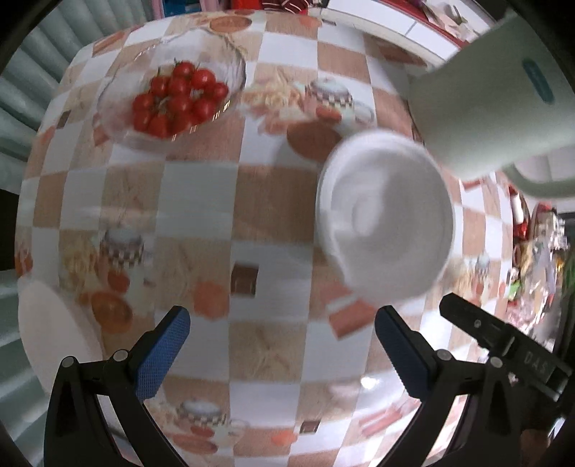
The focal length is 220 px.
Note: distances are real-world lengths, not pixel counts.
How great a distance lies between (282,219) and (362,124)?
13.2cm

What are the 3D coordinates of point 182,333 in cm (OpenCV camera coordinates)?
(-4.9, 4.3, 9.4)

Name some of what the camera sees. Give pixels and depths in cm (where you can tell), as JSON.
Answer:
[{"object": "tabletop", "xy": [288, 201], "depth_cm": 17.8}, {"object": "glass bowl", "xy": [173, 97]}, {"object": "white bowl", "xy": [386, 216], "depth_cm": 18.8}, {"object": "pale jug", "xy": [485, 104]}]

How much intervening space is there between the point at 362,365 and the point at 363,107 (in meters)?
0.263

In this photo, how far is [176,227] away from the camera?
166 mm

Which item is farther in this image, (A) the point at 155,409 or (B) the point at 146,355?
(A) the point at 155,409

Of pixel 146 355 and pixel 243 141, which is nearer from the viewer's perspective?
pixel 146 355

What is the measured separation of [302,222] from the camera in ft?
0.587

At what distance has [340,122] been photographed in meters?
0.188

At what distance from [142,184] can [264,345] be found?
0.176m

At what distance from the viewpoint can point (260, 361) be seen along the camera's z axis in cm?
17.1

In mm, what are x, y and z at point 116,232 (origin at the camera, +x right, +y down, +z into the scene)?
(-149, -11, 157)

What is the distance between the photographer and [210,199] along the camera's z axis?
170mm

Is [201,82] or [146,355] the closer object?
[146,355]

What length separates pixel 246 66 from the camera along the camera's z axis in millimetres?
176

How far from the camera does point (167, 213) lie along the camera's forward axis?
16.5 cm

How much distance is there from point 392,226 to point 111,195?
10.43 inches

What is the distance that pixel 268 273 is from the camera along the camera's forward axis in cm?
17.4
